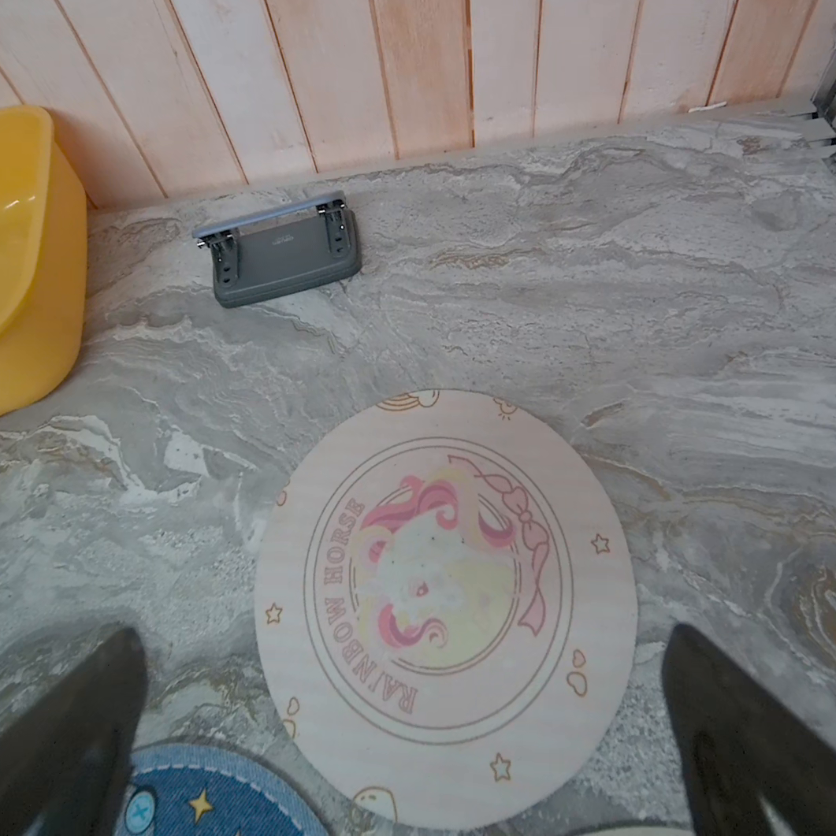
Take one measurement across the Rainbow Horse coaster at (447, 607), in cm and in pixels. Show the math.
Physical size: about 17.7 cm
Edges: (258, 636), (632, 583)
Size in the image = sqrt((632 - 258)^2 + (636 - 583)^2) = 378 px
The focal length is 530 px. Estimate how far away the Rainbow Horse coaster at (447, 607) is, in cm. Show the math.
Depth = focal length * physical size / size in the image = 530 * 17.7 / 378 = 24.8 cm
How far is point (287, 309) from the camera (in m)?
0.362
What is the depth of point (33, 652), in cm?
26.7
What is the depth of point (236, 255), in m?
0.373
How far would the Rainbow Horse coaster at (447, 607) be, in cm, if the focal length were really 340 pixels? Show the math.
Depth = focal length * physical size / size in the image = 340 * 17.7 / 378 = 15.9 cm
